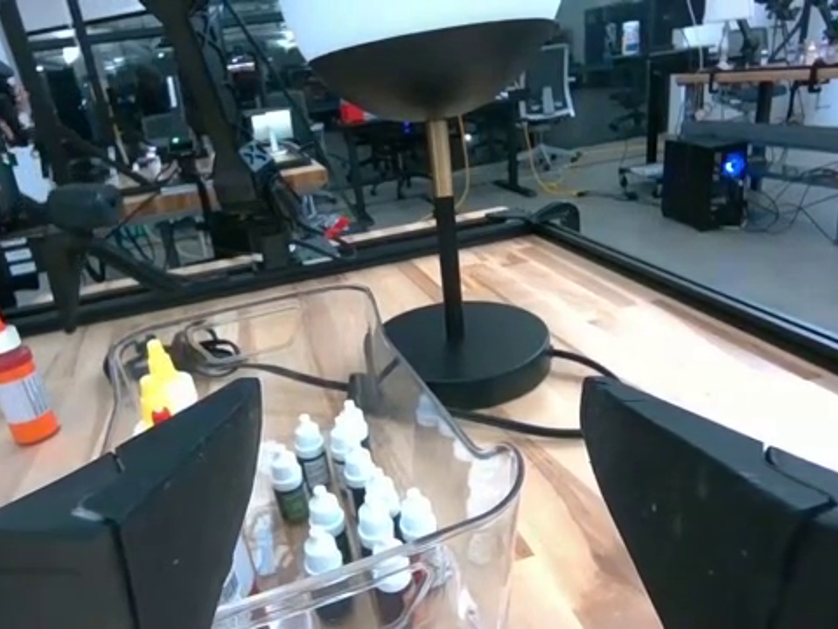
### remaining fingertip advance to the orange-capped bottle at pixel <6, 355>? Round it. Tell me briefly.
30 centimetres in the pointing direction.

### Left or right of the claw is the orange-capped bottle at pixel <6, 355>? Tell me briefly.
Going by the photo, left.

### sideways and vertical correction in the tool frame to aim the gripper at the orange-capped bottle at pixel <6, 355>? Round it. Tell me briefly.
Shift 30 centimetres left and 13 centimetres down.

